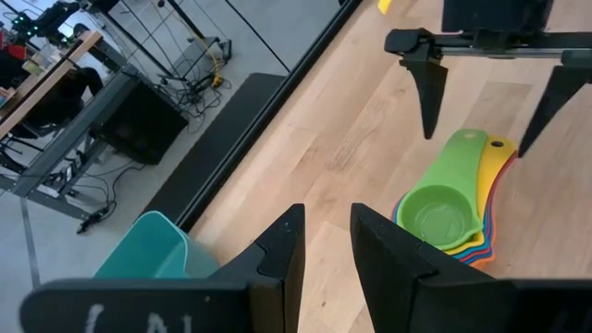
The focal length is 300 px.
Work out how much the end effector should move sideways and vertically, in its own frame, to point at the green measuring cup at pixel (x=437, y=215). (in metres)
The gripper should go 0.115 metres right and 0.076 metres down.
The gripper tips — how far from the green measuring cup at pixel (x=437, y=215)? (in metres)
0.199 metres from the fingertips.
